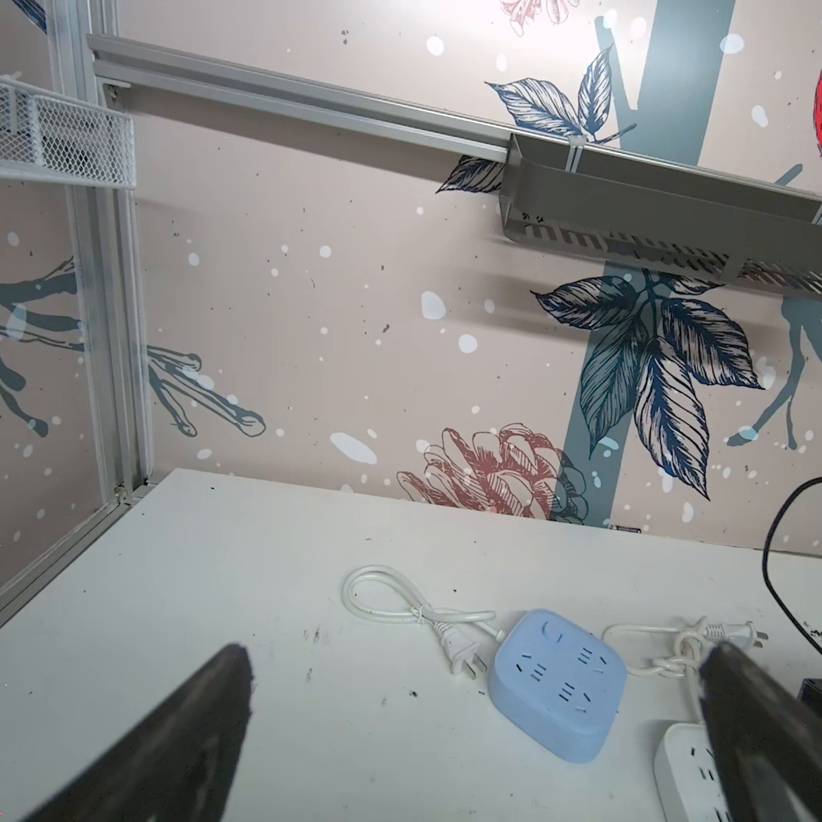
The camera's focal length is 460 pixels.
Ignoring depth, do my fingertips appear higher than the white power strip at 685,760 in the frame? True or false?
True
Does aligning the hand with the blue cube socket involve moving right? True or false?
True
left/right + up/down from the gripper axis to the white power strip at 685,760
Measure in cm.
15.2cm to the right; 27.3cm down
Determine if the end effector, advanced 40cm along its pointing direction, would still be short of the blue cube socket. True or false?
False
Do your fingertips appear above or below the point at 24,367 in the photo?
Below
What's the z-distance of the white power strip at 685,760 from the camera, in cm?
32.8cm
